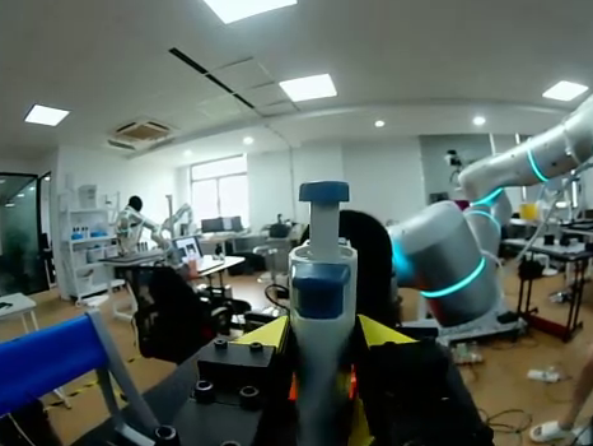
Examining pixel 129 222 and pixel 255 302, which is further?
pixel 255 302

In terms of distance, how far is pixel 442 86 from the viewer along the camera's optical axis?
9.103 feet

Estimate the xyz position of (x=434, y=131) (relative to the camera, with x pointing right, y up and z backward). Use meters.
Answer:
(2.653, 1.773, -4.543)

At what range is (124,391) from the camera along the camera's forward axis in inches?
10.58

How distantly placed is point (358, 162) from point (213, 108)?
117.11 inches

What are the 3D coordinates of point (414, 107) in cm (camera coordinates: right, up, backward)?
(165.6, 165.3, -334.9)

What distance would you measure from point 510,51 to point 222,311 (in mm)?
3366

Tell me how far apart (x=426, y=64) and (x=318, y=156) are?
3123mm

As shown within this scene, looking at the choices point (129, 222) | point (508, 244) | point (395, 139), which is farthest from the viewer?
point (395, 139)

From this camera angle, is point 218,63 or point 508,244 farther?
point 218,63

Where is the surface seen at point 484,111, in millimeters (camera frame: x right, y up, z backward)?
(2889, 1745, -3203)

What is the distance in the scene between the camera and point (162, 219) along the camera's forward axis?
18.029 ft

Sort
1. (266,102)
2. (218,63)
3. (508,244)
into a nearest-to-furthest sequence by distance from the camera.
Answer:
(508,244), (218,63), (266,102)

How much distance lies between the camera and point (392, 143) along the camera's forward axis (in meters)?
4.963

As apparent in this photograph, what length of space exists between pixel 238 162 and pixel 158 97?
9.893 ft

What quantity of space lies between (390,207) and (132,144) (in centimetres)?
497.8

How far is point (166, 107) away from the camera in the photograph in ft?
9.726

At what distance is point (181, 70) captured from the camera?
86.45 inches

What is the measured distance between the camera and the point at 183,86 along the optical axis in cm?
253.3

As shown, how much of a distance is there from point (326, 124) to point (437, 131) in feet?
7.538

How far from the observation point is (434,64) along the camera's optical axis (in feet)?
7.424

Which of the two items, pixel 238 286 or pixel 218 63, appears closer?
pixel 218 63

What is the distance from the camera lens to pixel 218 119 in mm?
3751
